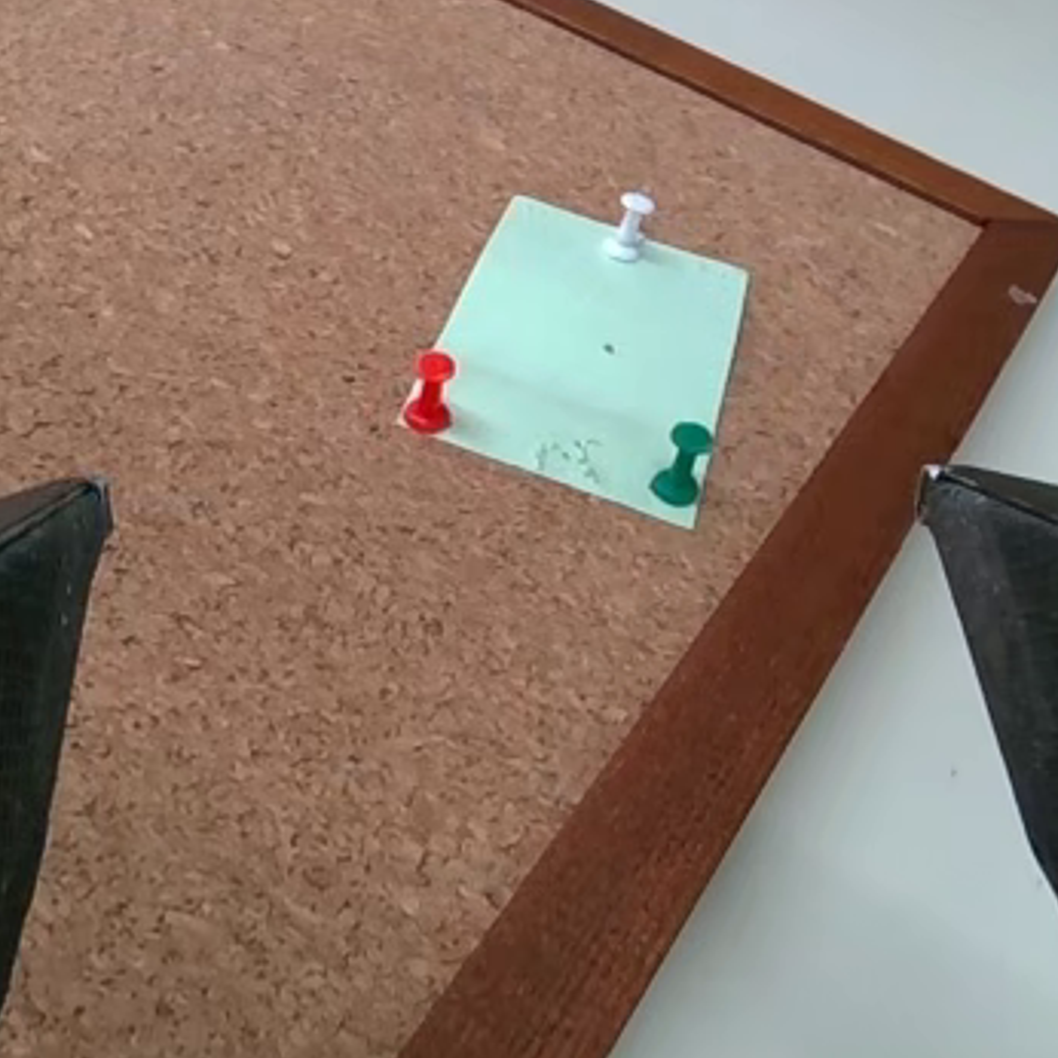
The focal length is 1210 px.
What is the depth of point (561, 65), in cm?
29.5
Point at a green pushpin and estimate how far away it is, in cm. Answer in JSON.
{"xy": [674, 487], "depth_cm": 19.2}
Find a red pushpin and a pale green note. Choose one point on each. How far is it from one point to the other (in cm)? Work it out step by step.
Red pushpin: pixel (429, 417), depth ≈ 19.6 cm
Pale green note: pixel (585, 350), depth ≈ 21.5 cm
Gap in the image plane ≈ 3.1 cm
Depth gap = 21.5 - 19.6 = 1.9 cm
Distance = sqrt(gap in the image plane^2 + depth gap^2) = sqrt(3.1^2 + 1.9^2) = 3.6 cm
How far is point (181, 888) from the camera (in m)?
0.136
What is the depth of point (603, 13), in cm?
31.5
